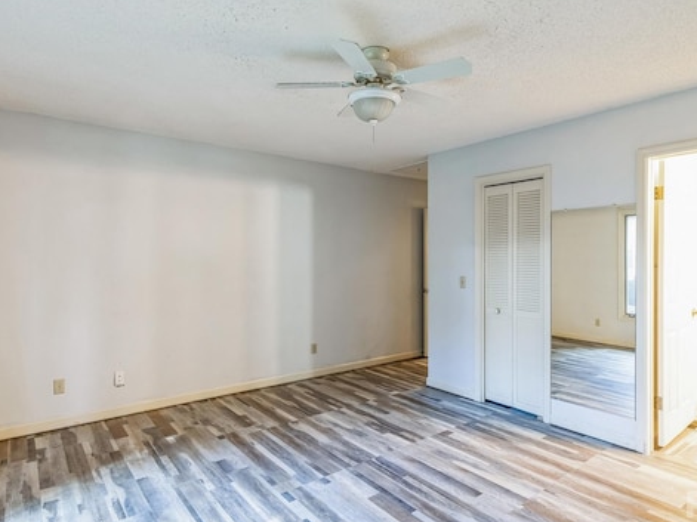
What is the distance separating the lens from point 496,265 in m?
4.02

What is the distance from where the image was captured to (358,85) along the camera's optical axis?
2.27 m

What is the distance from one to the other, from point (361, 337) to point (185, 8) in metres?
4.18

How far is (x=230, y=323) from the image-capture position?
175 inches

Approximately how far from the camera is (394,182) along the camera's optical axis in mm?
5785

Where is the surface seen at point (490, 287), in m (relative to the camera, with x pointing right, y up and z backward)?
(1.37, -0.25, -4.08)

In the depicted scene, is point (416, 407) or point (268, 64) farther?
point (416, 407)

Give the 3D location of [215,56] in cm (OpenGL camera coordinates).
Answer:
(-74, 114, -244)

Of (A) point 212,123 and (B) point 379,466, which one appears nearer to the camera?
(B) point 379,466

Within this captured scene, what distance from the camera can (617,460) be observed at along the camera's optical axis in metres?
2.85

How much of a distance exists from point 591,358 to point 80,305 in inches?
164

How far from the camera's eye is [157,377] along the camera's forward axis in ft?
13.3

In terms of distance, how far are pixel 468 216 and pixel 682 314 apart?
1.93 metres

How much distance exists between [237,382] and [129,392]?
100cm

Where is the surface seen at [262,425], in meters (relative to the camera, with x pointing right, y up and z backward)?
(-0.70, -1.36, -3.60)

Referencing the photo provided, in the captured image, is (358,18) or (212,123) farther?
(212,123)

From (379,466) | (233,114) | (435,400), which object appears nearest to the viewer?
(379,466)

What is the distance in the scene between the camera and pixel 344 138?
4.03m

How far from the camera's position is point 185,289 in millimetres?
4183

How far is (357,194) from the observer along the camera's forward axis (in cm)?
542

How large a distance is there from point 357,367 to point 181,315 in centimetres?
224

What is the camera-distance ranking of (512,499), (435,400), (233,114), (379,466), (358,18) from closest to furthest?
(358,18) → (512,499) → (379,466) → (233,114) → (435,400)

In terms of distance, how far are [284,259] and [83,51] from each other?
2781 millimetres
